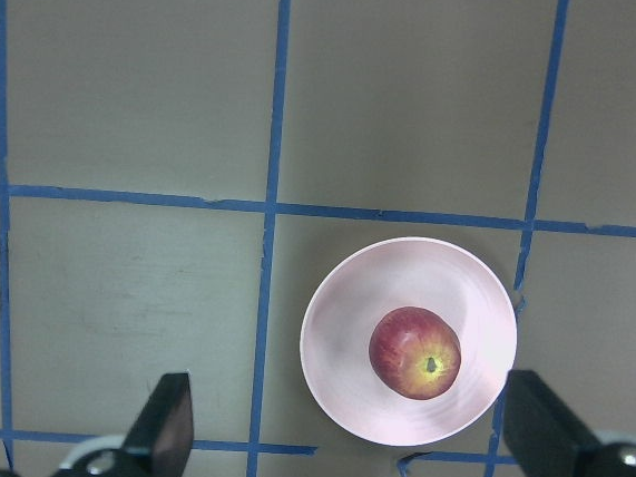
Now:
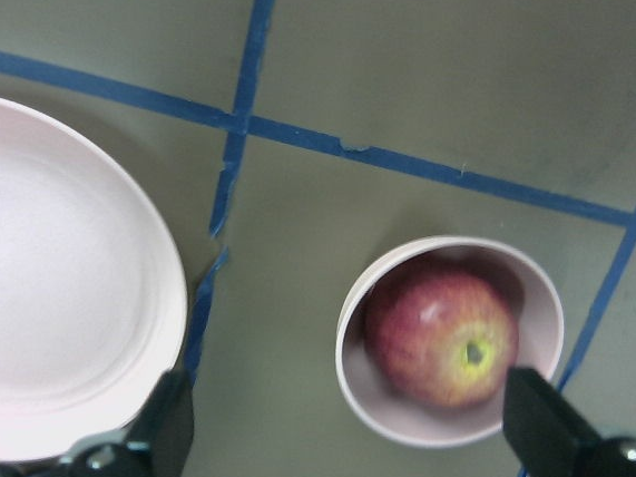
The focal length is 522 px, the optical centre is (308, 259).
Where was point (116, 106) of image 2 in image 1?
[462, 227]
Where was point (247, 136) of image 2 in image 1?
[533, 231]
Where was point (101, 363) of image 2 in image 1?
[460, 376]
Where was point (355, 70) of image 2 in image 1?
[591, 185]
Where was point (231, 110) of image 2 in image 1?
[523, 219]
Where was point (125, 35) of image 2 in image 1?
[466, 190]
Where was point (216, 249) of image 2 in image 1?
[519, 299]
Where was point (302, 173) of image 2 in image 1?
[565, 246]
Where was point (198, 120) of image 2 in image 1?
[506, 227]
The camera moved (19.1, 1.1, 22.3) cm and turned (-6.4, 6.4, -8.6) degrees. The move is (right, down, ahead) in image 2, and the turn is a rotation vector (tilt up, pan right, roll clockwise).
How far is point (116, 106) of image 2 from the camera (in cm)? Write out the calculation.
Match in image 1: (462, 227)
Lens distortion: small
Without the rotation = (462, 227) rotated by (6.4, -6.4, 8.6) degrees = (409, 188)
Shift in x = 409 − 116 = 293 px
Pixels from centre = 409 − 308 = 101 px
Depth = (focal length × move right − pixels from centre × move ahead) ÷ shift = (522 × 19.1 − 101 × 22.3) ÷ 293 = (9970.2 − 2252.3) ÷ 293 = 7717.9 ÷ 293 = 26.3 cm
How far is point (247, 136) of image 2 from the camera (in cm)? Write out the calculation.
Match in image 1: (533, 231)
Lens distortion: small
Without the rotation = (533, 231) rotated by (6.4, -6.4, 8.6) degrees = (474, 203)
Shift in x = 474 − 247 = 227 px
Pixels from centre = 474 − 308 = 166 px
Depth = (focal length × move right − pixels from centre × move ahead) ÷ shift = (522 × 19.1 − 166 × 22.3) ÷ 227 = (9970.2 − 3701.8) ÷ 227 = 6268.4 ÷ 227 = 27.6 cm
